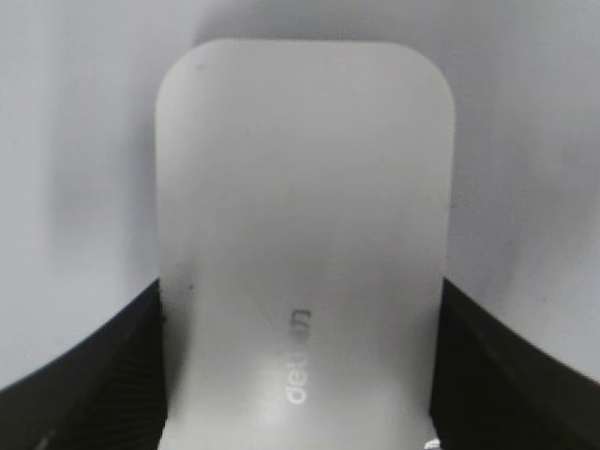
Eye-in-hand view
| point-to-point distance the spot at 487,274–the eraser at 304,245 (metres) | 0.070 |
| measured depth of the spot at 565,346 (metres) | 0.146 |
| closer to camera (the spot at 468,13 vs the spot at 320,62) | spot at 320,62 |
| the spot at 517,319 observed depth (metres) | 0.144 |
| direct distance the spot at 517,319–the spot at 320,62 (metres) | 0.103 |
| the eraser at 304,245 depth (from camera) (metres) | 0.098 |
